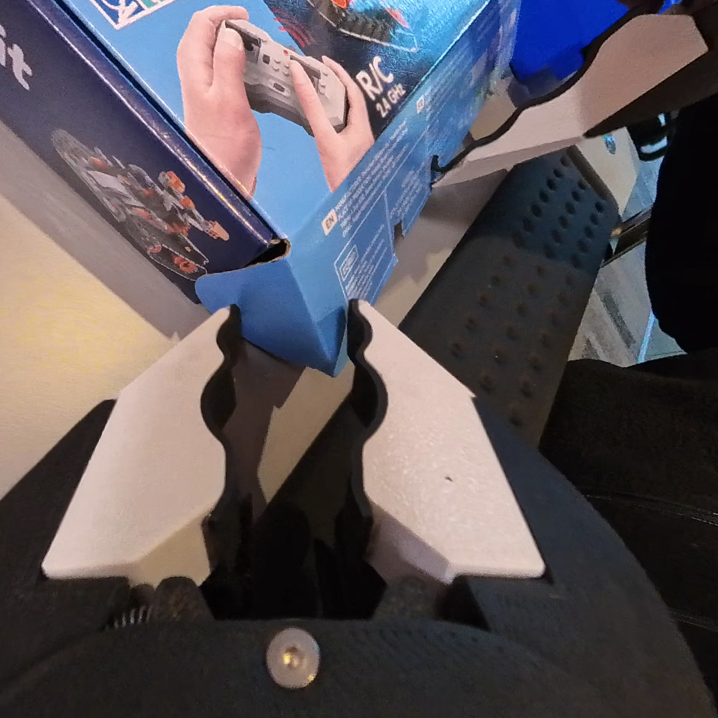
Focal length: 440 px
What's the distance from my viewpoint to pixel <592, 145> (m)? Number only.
0.486

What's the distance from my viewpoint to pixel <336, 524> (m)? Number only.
0.167

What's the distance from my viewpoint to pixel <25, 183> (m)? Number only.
0.126

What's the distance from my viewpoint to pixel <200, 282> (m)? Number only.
0.142

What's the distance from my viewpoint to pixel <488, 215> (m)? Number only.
0.300

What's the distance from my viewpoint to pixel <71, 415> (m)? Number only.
0.125

